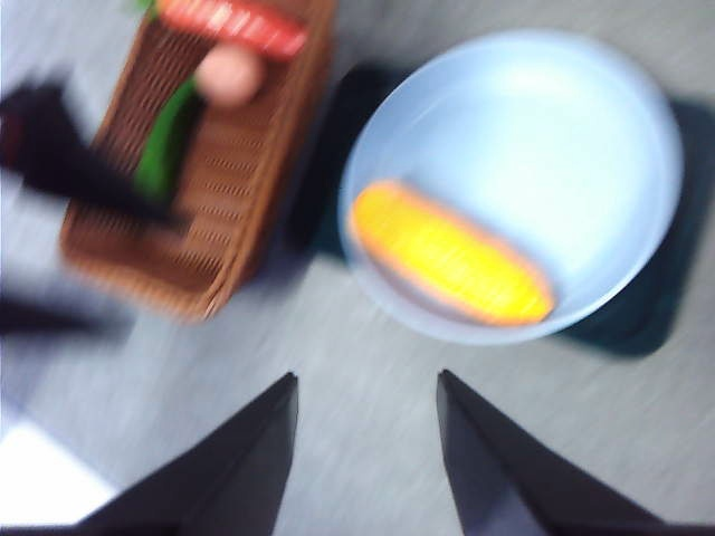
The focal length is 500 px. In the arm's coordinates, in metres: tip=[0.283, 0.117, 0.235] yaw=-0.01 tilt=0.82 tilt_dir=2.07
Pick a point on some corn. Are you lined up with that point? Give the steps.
Corn: pixel (438, 250)
Going straight down, the gripper lands at: (527, 417)
Gap right in the picture ≈ -0.034 m
Gap up in the picture ≈ 0.094 m
Picture right, in the arm's axes = (cos(yaw), sin(yaw)) = (cos(-0.01), sin(-0.01)) = (1.000, -0.010)
Picture up, in the arm's axes = (-sin(yaw), cos(yaw)) = (0.010, 1.000)
Move = gap right × picture right + gap up × picture up = -0.034 × (1.000, -0.010) + 0.094 × (0.010, 1.000) = (-0.033, 0.094) m
New position = tip + move = (0.283, 0.117) + (-0.033, 0.094) = (0.250, 0.211) m
Distance to move = √((-0.033)² + 0.094²) = 0.100 m
Lined up (within 0.02 m)? 0.100 ≥ 0.02, so no
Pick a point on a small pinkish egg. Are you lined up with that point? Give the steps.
Small pinkish egg: pixel (231, 73)
Going straight down, the gripper lands at: (527, 417)
Gap right in the picture ≈ -0.195 m
Gap up in the picture ≈ 0.262 m
Picture right, in the arm's axes = (cos(yaw), sin(yaw)) = (cos(-0.01), sin(-0.01)) = (1.000, -0.010)
Picture up, in the arm's axes = (-sin(yaw), cos(yaw)) = (0.010, 1.000)
Move = gap right × picture right + gap up × picture up = -0.195 × (1.000, -0.010) + 0.262 × (0.010, 1.000) = (-0.192, 0.264) m
New position = tip + move = (0.283, 0.117) + (-0.192, 0.264) = (0.091, 0.381) m
Distance to move = √((-0.192)² + 0.264²) = 0.326 m
Lined up (within 0.02 m)? 0.326 ≥ 0.02, so no
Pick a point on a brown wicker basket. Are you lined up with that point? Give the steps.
Brown wicker basket: pixel (241, 151)
Going straight down, the gripper lands at: (527, 417)
Gap right in the picture ≈ -0.208 m
Gap up in the picture ≈ 0.214 m
Picture right, in the arm's axes = (cos(yaw), sin(yaw)) = (cos(-0.01), sin(-0.01)) = (1.000, -0.010)
Picture up, in the arm's axes = (-sin(yaw), cos(yaw)) = (0.010, 1.000)
Move = gap right × picture right + gap up × picture up = -0.208 × (1.000, -0.010) + 0.214 × (0.010, 1.000) = (-0.206, 0.216) m
New position = tip + move = (0.283, 0.117) + (-0.206, 0.216) = (0.077, 0.333) m
Distance to move = √((-0.206)² + 0.216²) = 0.298 m
Lined up (within 0.02 m)? 0.298 ≥ 0.02, so no
